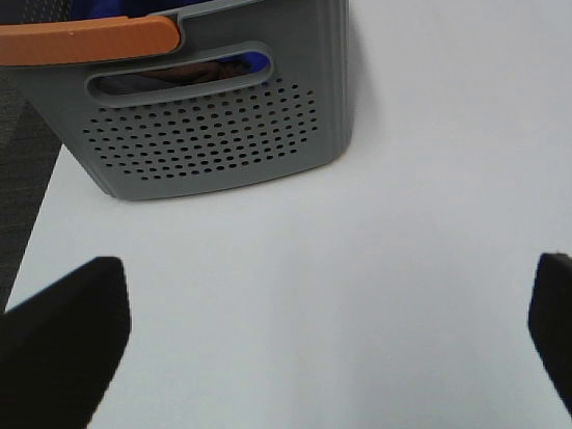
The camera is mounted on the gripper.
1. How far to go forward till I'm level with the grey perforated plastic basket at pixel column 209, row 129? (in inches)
10.5 in
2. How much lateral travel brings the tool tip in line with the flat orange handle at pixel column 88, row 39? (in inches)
5.4 in to the left
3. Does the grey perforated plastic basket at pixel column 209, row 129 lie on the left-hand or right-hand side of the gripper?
left
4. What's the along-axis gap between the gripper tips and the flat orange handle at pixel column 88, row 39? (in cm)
20.3 cm
